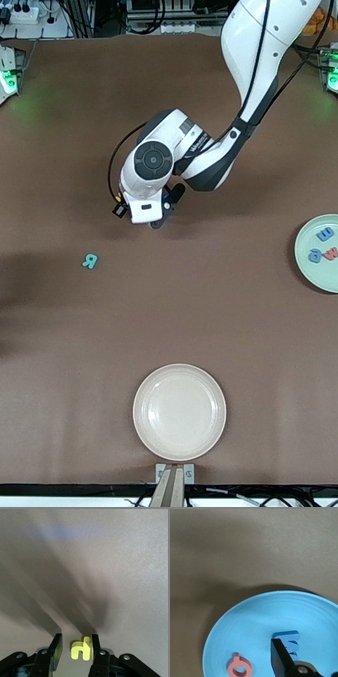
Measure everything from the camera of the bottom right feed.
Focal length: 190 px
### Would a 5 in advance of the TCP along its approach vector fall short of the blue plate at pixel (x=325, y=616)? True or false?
false

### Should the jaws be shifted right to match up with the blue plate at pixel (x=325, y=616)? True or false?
true

